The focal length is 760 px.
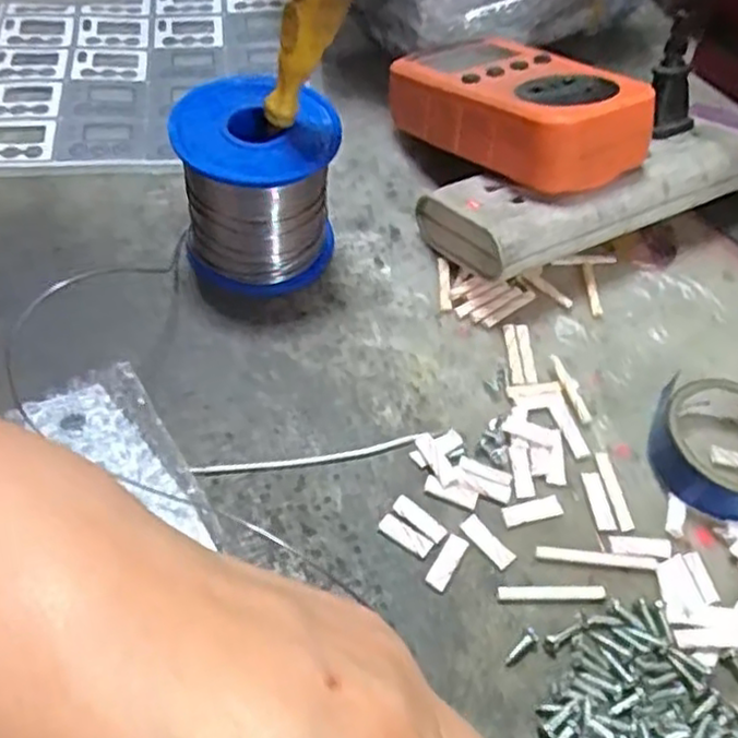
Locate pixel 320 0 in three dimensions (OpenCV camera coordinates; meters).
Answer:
(-0.016, -0.122, 0.253)

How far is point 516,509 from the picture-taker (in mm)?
275

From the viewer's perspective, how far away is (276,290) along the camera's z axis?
330 mm

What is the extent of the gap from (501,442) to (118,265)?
18.0cm

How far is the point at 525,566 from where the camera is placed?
26.3cm

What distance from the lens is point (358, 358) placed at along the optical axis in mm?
310

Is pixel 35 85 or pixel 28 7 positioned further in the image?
pixel 28 7

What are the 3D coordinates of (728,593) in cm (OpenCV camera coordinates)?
(12.3, 7.7, 26.1)

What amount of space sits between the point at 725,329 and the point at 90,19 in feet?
1.251

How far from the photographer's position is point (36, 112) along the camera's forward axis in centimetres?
38.3

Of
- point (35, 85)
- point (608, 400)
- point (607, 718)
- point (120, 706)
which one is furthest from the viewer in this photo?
point (35, 85)

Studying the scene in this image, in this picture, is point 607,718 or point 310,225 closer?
point 607,718

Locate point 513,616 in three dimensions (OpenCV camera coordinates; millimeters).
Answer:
(48, 82, 252)

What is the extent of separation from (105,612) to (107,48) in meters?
0.383

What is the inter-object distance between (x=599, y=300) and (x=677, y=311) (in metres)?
0.036

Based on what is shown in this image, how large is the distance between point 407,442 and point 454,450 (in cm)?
1.8

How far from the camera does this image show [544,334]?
32.6 cm

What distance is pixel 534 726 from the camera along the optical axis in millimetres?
232

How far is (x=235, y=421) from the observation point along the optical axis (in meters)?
0.289

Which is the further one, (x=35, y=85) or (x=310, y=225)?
(x=35, y=85)

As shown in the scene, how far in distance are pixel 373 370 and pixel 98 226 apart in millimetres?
145

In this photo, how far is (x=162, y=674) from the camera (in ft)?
0.426

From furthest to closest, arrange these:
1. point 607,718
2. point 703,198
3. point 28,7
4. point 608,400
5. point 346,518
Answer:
point 28,7, point 703,198, point 608,400, point 346,518, point 607,718
